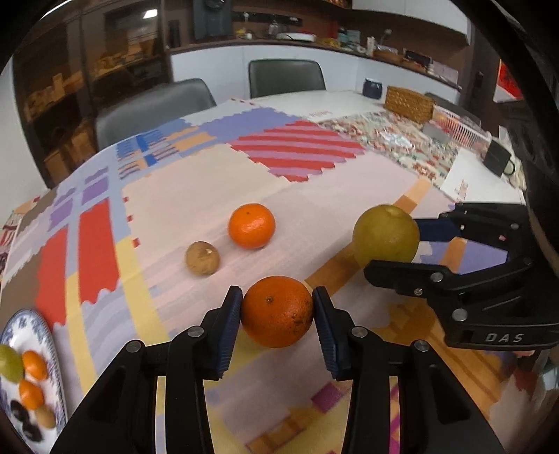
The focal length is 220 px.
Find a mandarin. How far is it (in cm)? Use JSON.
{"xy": [251, 226], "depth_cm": 16.7}
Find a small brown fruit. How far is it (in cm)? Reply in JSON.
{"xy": [202, 258], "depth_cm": 15.7}
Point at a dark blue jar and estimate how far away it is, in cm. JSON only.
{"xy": [373, 87], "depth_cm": 67.1}
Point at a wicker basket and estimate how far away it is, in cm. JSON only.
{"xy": [408, 103], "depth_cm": 51.7}
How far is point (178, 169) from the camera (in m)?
0.284
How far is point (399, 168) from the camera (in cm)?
29.6
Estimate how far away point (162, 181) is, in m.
0.264
